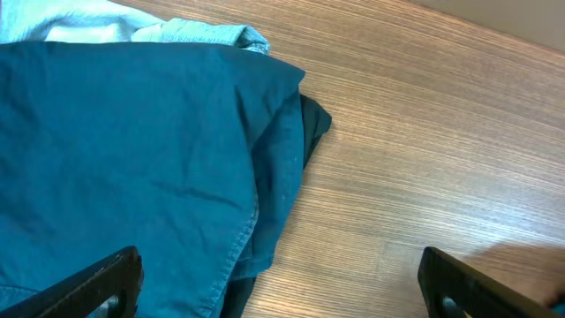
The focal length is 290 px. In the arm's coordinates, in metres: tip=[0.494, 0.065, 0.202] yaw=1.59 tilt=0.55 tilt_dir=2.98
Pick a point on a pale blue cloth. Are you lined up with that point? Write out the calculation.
Pale blue cloth: pixel (77, 21)
Going straight down, the gripper lands at: (261, 211)
Error right in the image ~ -0.162 m
Error up in the image ~ 0.163 m
Image right, in the arm's axes = (cos(yaw), sin(yaw)) = (cos(1.59), sin(1.59)) = (-0.019, 1.000)
Image up, in the arm's axes = (-sin(yaw), cos(yaw)) = (-1.000, -0.019)
Move = error right * image right + error up * image up = -0.162 * (-0.019, 1.000) + 0.163 * (-1.000, -0.019) = (-0.160, -0.165) m
New position = tip + move = (0.494, 0.065) + (-0.160, -0.165) = (0.334, -0.100) m
Length of the move = sqrt((-0.160)**2 + (-0.165)**2) = 0.230 m
Lined up (within 0.02 m)? 0.230 >= 0.02, so no
